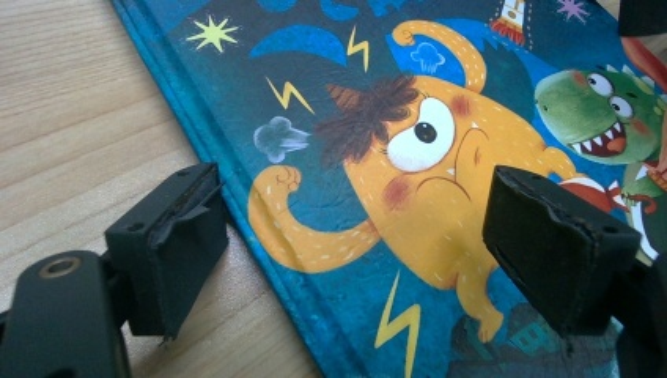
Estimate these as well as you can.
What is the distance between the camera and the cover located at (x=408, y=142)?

Its depth is about 10.9 centimeters.

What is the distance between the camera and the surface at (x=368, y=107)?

Its depth is about 11.3 centimeters.

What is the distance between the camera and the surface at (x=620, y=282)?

Its depth is about 6.0 centimeters.

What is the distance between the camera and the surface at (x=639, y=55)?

Its depth is about 16.7 centimeters.

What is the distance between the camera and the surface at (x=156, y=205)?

Its depth is about 7.0 centimeters.

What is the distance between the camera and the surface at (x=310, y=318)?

Its depth is about 8.5 centimeters.

